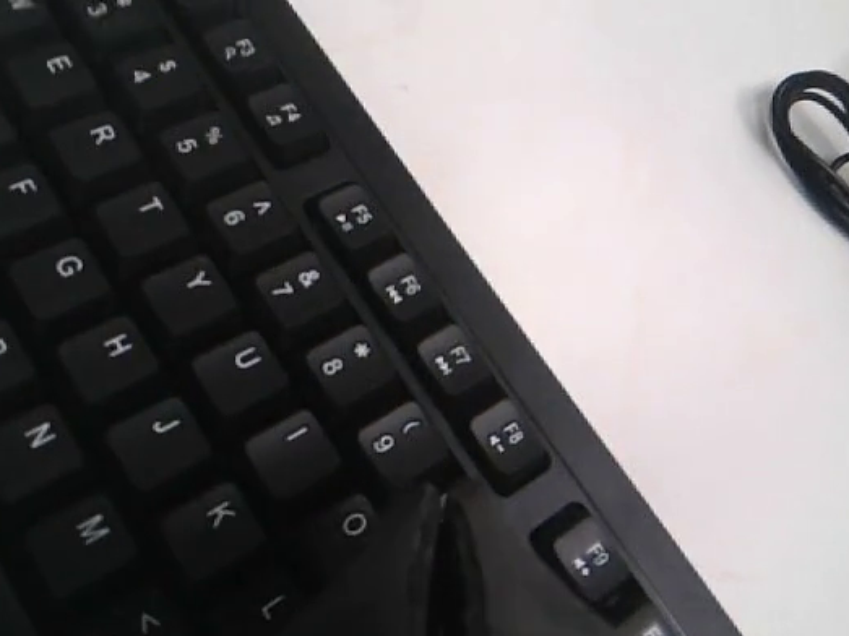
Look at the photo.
From what the wrist cam shows, up or down to be dead-on the keyboard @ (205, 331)?
up

Is the keyboard on the gripper's right or left side?
left

How far must the end effector move forward until its tips are level with the keyboard, in cm?
4.8 cm

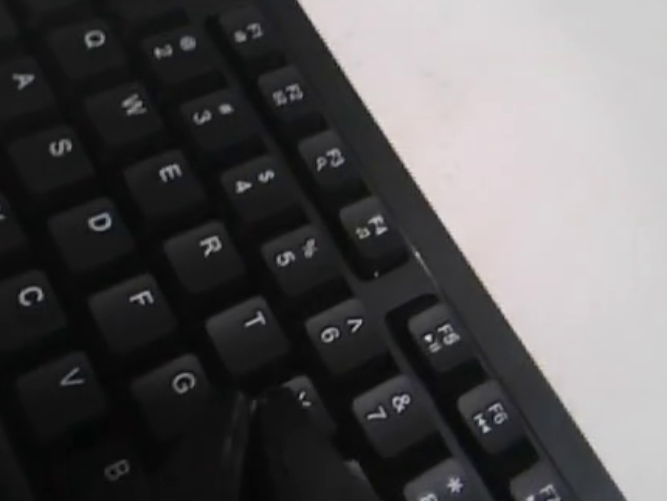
From what the wrist cam shows, up or down to be dead-on the keyboard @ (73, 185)?
up

Is the keyboard on the gripper's right or left side?
left

How far must the end effector move forward until its tips are level with the keyboard, in cm?
5.7 cm

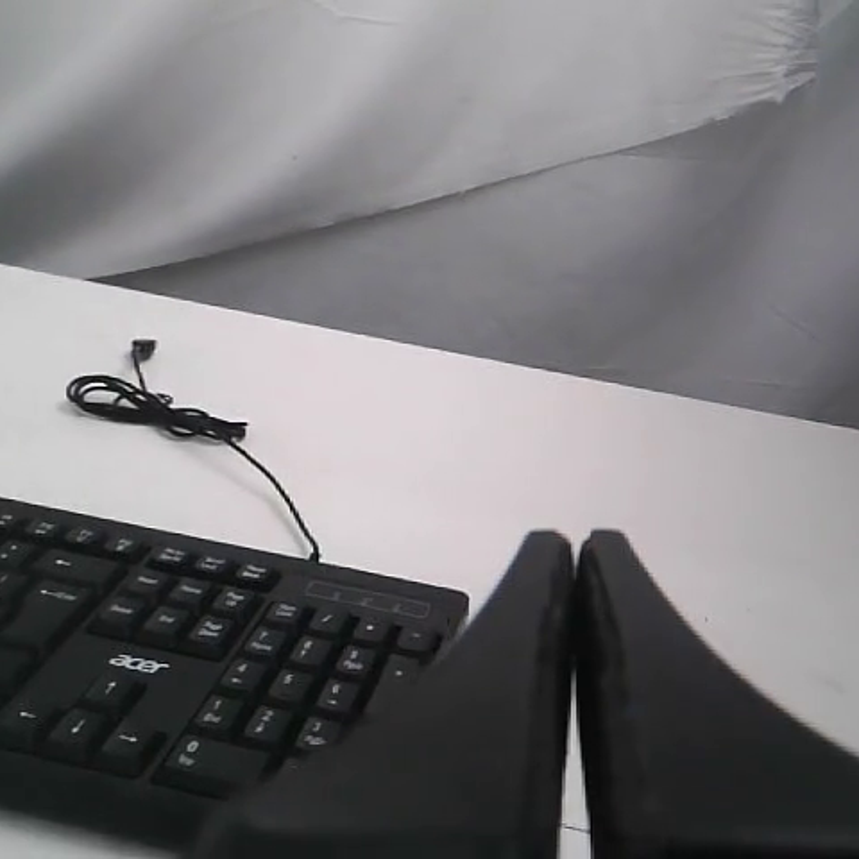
From what the wrist cam shows, up or down to be dead-on the keyboard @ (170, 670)?
down

Is the keyboard on the gripper's right or left side?
left

How far must the end effector move forward until its tips are level with the keyboard, in cm?
18.8 cm

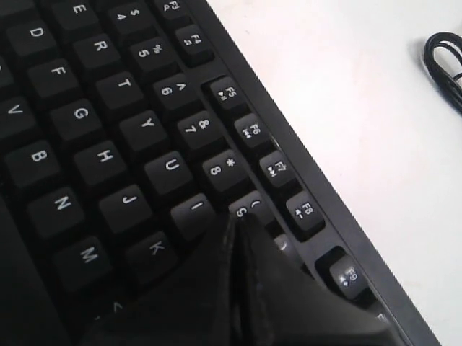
From what the wrist cam shows, up or down to be dead-on the keyboard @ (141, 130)?
up

Is the keyboard on the gripper's right or left side?
left

How far must the end effector move forward until its tips are level with the keyboard, in cm?
2.9 cm

